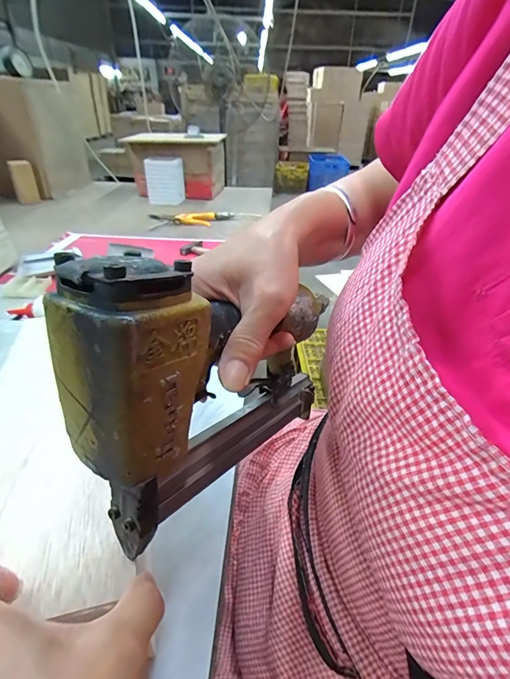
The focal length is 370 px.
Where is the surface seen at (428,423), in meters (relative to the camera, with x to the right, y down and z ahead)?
(0.067, 0.033, 0.145)

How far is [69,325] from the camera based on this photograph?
6.03 inches

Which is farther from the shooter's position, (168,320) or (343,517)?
(343,517)

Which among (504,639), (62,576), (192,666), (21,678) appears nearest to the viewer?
(504,639)

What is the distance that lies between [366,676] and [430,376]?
23.9cm

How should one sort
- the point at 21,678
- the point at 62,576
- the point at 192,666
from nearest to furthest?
the point at 21,678 < the point at 62,576 < the point at 192,666

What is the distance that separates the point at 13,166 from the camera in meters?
1.307

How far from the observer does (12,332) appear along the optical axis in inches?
23.78

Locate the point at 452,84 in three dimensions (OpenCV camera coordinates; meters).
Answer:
(0.109, -0.141, 0.206)

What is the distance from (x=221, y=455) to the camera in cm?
25.9

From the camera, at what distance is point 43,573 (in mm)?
213

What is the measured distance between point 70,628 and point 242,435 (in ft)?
0.475

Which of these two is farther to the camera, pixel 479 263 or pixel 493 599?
pixel 479 263

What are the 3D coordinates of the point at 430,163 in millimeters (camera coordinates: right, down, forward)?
(98, -98, 208)

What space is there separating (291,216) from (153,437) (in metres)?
0.171

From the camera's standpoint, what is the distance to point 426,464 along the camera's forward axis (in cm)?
14.8

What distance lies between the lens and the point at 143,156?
1284 mm

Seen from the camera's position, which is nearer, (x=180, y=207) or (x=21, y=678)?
(x=21, y=678)

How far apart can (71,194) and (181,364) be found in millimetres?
1549

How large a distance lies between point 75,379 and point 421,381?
0.144 m

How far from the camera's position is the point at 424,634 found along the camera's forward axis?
0.143m

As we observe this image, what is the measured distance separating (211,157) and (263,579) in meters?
1.416

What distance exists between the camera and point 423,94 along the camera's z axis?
9.12 inches
